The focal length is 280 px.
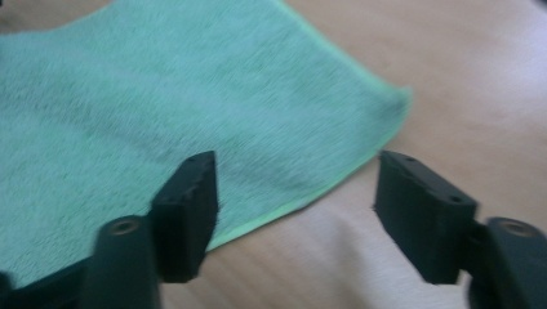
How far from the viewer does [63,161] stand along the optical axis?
17.7cm

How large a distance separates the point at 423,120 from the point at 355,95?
43 millimetres

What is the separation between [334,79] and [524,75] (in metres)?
0.118

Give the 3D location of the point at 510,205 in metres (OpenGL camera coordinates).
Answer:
(0.121, -0.026, -0.142)

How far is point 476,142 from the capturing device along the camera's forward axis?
6.24 inches

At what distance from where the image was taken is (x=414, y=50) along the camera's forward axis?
7.60 inches

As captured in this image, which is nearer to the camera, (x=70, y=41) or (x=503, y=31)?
(x=503, y=31)

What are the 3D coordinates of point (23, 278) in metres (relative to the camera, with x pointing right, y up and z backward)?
(-0.119, -0.060, -0.133)

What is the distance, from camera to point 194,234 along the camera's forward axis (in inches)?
2.93

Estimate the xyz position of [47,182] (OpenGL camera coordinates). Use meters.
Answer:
(-0.139, -0.017, -0.171)

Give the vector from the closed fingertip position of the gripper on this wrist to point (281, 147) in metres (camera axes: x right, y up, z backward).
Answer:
(-0.004, 0.011, -0.056)

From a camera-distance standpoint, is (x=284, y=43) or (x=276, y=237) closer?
(x=276, y=237)

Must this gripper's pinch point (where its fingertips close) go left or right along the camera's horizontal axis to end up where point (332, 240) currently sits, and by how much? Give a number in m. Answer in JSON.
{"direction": "right", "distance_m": 0.021}

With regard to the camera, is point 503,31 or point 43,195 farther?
point 503,31

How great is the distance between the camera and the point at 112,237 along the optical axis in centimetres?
6.5

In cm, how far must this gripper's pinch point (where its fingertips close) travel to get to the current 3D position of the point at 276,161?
5.2

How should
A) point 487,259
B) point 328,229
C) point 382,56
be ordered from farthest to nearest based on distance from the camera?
1. point 382,56
2. point 328,229
3. point 487,259

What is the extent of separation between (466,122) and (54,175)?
0.826ft

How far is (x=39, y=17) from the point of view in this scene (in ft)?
0.829

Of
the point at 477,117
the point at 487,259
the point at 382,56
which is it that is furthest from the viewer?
the point at 382,56

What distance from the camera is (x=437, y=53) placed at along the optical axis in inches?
7.48

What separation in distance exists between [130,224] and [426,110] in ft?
0.559

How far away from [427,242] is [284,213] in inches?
3.39

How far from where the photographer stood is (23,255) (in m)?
0.141

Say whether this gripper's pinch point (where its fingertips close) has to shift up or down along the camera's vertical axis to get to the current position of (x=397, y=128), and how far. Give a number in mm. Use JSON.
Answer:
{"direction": "up", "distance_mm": 22}

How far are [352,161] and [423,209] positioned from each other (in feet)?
0.290

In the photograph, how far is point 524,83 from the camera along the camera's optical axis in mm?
173
